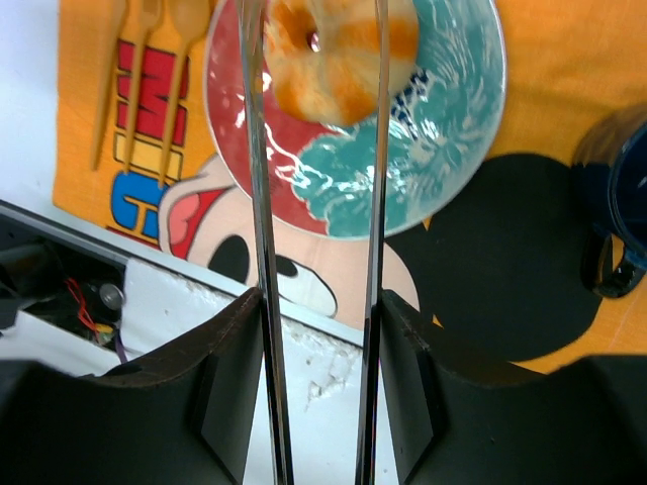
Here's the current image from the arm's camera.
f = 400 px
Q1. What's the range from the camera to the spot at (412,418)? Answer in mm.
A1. 88

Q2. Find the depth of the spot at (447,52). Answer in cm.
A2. 26.3

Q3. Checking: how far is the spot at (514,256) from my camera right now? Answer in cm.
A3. 29.8

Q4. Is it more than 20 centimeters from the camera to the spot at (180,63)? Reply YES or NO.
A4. YES

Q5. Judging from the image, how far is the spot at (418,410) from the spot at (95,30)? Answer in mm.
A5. 409

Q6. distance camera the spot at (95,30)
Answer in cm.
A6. 34.8

